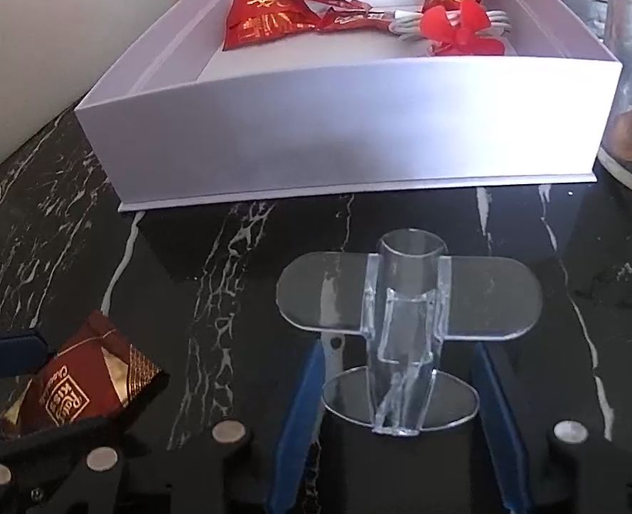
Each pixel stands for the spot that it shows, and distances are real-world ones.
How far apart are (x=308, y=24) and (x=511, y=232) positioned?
0.225m

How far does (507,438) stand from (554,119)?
123 millimetres

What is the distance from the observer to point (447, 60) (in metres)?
0.131

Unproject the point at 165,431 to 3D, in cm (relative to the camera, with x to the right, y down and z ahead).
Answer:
(-5.1, 5.7, 13.0)

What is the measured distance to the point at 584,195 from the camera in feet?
0.518

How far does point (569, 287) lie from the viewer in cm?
13.4

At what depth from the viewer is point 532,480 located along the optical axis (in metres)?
0.063

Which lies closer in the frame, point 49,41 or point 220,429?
point 220,429

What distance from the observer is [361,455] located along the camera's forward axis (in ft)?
0.380

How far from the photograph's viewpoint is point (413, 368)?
0.363 ft

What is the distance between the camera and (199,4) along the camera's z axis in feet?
0.882

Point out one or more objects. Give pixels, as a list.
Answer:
- clear plastic stand (406, 310)

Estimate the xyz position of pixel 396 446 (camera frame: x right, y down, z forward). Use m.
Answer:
(0.021, 0.054, 0.115)

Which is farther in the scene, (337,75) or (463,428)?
(337,75)

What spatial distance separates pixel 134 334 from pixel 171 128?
0.081 meters

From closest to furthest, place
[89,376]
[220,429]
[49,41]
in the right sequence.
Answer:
1. [220,429]
2. [89,376]
3. [49,41]

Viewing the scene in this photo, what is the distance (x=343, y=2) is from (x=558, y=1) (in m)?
0.164

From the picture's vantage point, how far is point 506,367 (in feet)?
0.322
